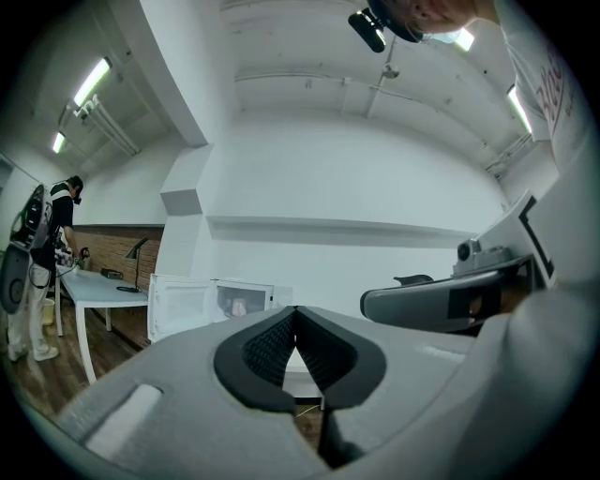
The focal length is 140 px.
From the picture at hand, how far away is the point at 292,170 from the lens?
1160 mm

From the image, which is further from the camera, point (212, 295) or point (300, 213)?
point (300, 213)

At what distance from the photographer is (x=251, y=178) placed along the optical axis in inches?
44.70

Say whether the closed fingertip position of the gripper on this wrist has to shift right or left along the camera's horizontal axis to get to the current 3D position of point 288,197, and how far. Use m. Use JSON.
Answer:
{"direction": "left", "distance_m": 0.085}

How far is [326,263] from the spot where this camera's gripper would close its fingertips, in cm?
101.0

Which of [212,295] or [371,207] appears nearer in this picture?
[212,295]

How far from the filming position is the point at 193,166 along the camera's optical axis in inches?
38.15

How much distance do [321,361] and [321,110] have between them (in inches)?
91.60

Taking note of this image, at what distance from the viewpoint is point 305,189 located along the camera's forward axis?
1095 mm

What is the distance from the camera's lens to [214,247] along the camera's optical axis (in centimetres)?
112.4

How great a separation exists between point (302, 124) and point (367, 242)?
149.3cm

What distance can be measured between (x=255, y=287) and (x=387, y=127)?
243.2 cm

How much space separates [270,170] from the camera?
1.161 meters

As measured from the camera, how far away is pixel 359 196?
108.5 cm

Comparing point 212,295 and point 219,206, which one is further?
point 219,206

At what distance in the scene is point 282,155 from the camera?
1220mm

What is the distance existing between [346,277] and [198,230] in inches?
47.76

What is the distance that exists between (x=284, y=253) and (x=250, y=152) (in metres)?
1.047

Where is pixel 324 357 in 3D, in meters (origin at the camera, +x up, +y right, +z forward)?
(-0.073, 0.016, 0.070)

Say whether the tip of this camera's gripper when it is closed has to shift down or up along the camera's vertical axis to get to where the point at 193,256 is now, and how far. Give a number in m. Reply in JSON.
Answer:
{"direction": "down", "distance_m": 0.084}

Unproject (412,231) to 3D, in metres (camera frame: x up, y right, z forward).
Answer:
(0.064, 1.079, 1.119)

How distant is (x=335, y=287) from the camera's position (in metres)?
1.033

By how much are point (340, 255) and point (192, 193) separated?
125.9 centimetres

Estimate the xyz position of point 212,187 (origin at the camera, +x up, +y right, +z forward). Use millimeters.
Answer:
(448, -753, 1093)

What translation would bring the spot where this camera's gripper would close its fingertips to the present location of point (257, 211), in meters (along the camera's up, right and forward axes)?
(0.254, -0.317, 0.926)
